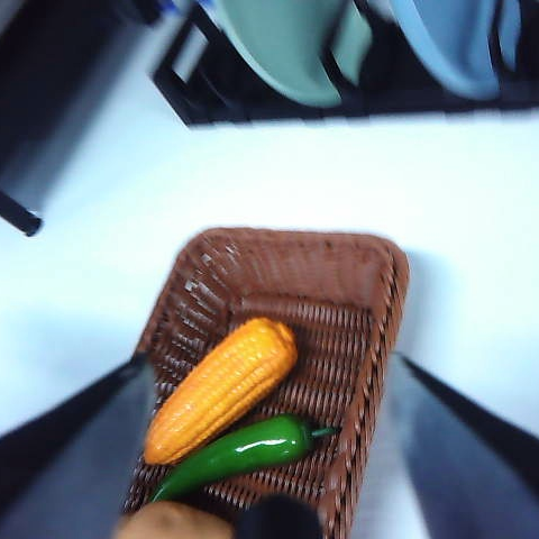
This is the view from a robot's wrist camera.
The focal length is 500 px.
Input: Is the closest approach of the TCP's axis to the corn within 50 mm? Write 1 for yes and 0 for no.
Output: 0
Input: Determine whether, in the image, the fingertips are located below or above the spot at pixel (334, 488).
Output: above
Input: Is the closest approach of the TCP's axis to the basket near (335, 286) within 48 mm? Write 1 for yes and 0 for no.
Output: 0
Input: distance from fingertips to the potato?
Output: 71 mm
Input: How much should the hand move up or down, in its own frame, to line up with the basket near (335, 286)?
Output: down by 84 mm
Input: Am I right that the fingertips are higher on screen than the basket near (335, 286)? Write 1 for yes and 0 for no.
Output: 0
